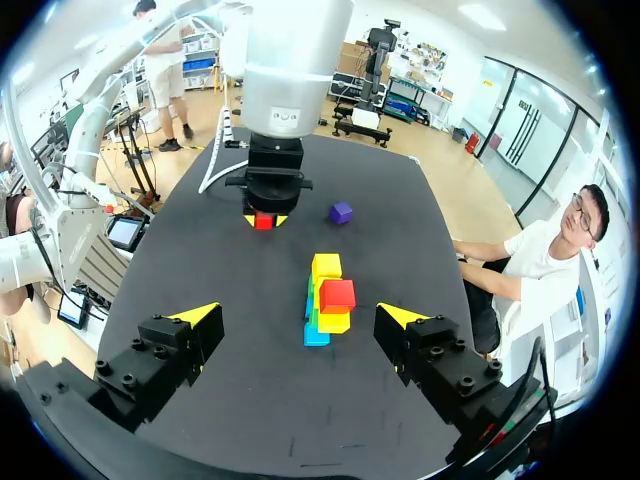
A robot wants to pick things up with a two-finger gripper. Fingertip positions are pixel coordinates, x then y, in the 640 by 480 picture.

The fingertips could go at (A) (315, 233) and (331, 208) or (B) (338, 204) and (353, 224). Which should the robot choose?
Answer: B

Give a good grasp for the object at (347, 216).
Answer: [[322, 219], [356, 212]]

